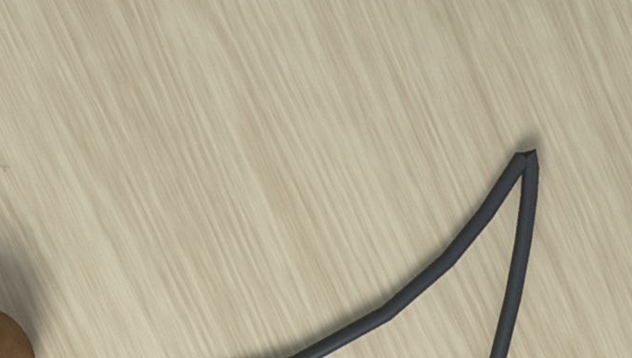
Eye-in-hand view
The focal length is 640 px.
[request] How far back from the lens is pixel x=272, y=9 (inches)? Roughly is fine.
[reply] 8
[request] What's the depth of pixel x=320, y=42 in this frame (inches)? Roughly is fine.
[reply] 8
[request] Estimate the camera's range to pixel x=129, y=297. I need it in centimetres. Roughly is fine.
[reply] 22
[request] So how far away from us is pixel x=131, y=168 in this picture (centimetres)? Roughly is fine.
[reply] 22
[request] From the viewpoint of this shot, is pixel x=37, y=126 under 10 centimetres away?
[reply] nope
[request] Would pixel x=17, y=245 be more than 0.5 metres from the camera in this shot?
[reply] nope
